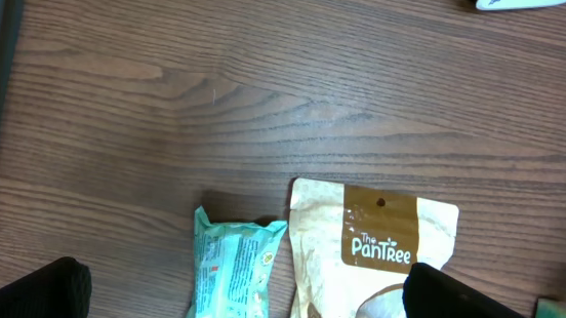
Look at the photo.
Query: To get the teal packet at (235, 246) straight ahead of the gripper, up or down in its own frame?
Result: Down
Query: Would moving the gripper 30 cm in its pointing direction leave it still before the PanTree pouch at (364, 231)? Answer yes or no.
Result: No
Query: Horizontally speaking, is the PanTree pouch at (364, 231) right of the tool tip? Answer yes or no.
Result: Yes
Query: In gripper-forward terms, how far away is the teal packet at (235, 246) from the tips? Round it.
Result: ~14 cm
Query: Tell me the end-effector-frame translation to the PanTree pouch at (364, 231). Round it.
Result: Right by 10 cm, down by 10 cm, forward by 15 cm
